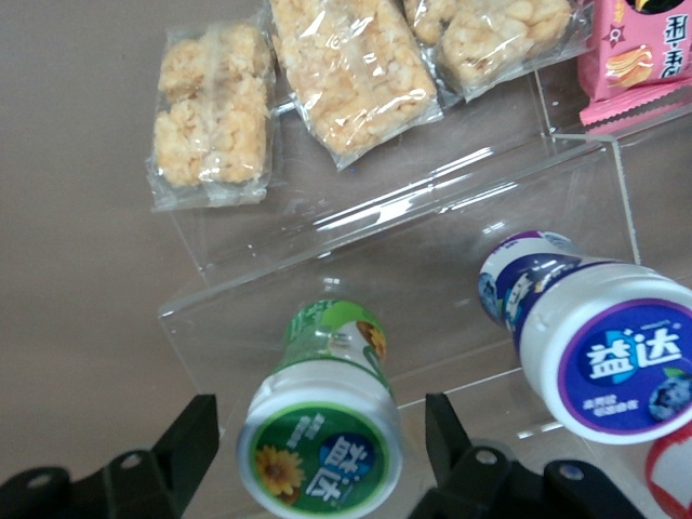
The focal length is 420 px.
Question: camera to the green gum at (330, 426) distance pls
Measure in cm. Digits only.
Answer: 13.0

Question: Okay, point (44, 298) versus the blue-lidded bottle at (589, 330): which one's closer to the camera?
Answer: blue-lidded bottle at (589, 330)

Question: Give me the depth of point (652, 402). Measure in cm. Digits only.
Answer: 12.4

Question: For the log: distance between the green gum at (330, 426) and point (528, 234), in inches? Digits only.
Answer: 4.9

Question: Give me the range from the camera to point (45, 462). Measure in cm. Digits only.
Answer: 34.6

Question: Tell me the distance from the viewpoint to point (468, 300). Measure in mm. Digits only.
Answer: 296

